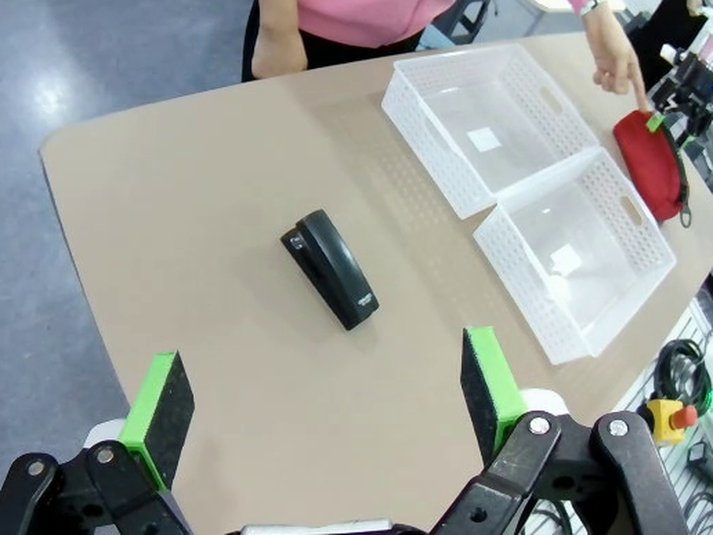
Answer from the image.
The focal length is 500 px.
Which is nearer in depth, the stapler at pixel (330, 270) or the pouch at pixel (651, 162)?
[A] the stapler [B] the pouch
[A] the stapler

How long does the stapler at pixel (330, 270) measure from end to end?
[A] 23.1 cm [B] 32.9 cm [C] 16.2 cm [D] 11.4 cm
[D] 11.4 cm

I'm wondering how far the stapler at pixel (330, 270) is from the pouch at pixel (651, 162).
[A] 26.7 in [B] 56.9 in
[A] 26.7 in

